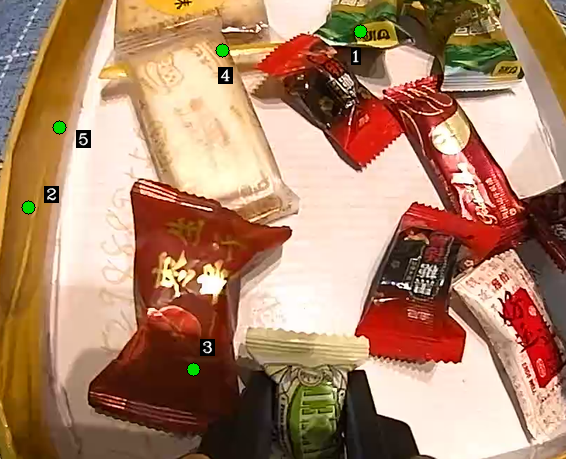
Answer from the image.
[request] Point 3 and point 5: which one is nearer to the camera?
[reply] Point 3.
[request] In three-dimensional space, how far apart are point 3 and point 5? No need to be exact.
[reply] 11 centimeters.
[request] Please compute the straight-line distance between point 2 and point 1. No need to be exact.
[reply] 15 centimeters.
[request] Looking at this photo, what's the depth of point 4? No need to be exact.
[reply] 16 centimeters.
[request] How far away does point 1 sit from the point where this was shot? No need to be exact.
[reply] 18 centimeters.
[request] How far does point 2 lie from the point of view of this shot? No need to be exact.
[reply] 12 centimeters.
